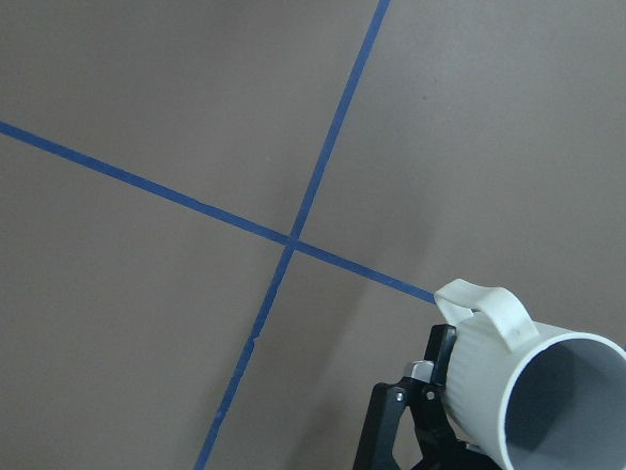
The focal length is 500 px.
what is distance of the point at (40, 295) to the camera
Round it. ~46 cm.
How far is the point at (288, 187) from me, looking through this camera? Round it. ~49 cm.
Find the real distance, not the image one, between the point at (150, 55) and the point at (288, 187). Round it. ~18 cm.
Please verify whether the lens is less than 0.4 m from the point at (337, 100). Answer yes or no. No.
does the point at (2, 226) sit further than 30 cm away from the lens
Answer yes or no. Yes.
